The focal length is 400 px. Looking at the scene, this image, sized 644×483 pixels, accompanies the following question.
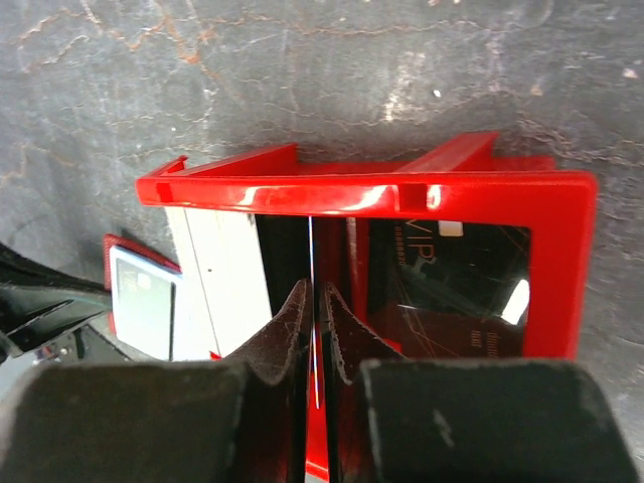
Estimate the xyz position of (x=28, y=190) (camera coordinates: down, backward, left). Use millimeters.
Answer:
(-50, -371, 277)

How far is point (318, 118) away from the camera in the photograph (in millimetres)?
184

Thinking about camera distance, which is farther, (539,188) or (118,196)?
(118,196)

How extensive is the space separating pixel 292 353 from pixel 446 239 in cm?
9.5

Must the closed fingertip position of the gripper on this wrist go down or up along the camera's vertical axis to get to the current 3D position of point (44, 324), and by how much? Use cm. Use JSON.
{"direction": "down", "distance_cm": 4.8}

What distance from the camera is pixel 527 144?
0.144 metres

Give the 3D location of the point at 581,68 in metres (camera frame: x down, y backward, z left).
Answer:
(-0.057, -0.128, -0.086)

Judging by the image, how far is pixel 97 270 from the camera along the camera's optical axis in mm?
356

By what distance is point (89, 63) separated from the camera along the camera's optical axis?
25.7 cm

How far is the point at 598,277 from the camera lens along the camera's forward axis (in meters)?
0.148

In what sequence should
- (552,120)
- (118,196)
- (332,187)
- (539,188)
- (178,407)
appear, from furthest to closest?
(118,196), (552,120), (332,187), (539,188), (178,407)

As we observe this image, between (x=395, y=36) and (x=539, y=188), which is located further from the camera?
(x=395, y=36)

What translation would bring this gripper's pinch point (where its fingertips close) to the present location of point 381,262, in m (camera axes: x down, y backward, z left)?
(-0.009, -0.024, -0.029)

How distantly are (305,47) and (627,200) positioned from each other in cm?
14.0

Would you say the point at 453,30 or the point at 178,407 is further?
the point at 453,30

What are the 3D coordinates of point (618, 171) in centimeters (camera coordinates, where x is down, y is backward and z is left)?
(-2.4, -13.3, -10.1)

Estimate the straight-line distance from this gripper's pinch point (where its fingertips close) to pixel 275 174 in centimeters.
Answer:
5.7

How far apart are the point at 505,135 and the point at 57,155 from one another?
33.5 cm

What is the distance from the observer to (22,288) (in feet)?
0.955

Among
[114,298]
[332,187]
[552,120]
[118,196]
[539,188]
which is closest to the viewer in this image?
[539,188]

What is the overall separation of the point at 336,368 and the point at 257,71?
16.4 centimetres

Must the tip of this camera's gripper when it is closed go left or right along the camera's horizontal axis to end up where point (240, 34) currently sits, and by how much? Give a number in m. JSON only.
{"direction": "left", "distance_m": 0.036}

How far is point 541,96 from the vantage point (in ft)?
0.447

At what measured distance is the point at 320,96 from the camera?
18.0 centimetres

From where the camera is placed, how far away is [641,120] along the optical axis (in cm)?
12.5

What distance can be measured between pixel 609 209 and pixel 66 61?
32.6cm
